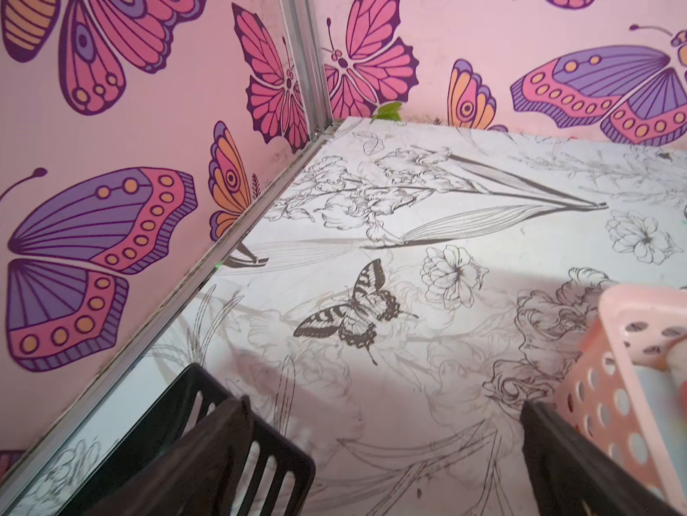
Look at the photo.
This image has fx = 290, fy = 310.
L/R offset from the gripper to the pink basket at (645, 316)	11 cm right
the pink basket distance along gripper axis	4 cm
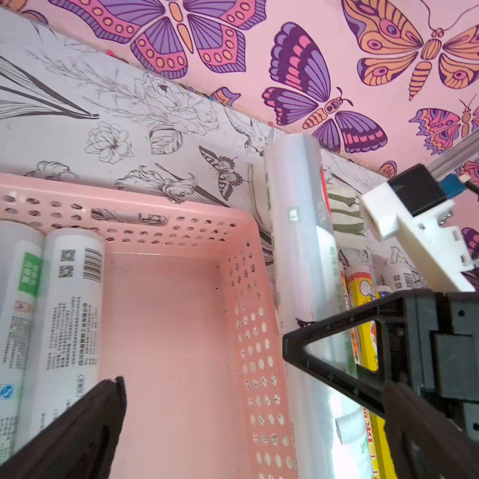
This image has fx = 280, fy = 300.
L/R offset from the gripper to the pink basket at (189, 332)	7 cm left
the pink basket distance along gripper axis	16 cm
